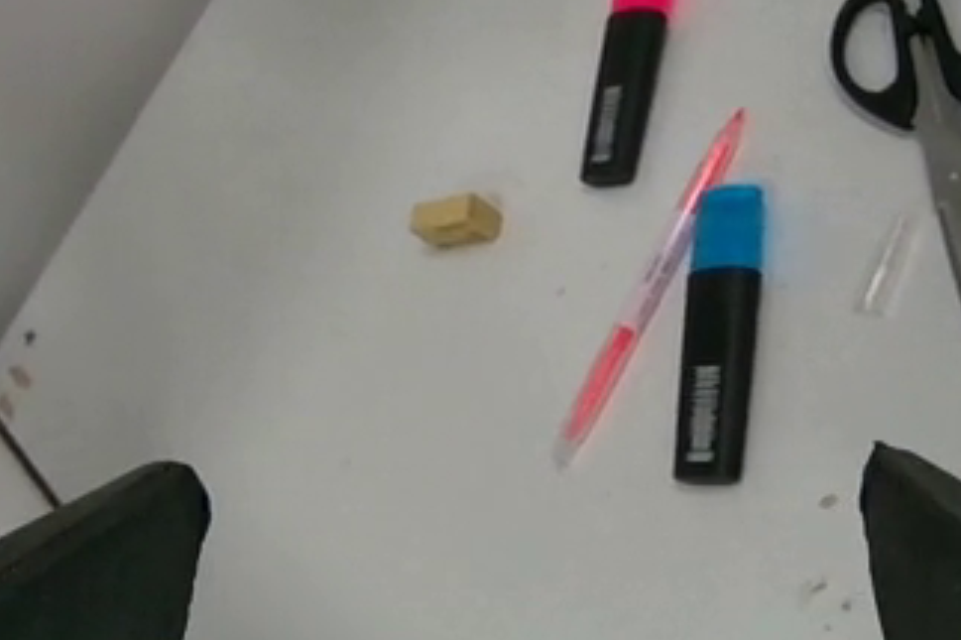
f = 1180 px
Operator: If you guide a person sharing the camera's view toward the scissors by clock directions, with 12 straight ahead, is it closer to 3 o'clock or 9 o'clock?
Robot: 3 o'clock.
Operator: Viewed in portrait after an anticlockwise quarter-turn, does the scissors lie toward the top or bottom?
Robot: Top.
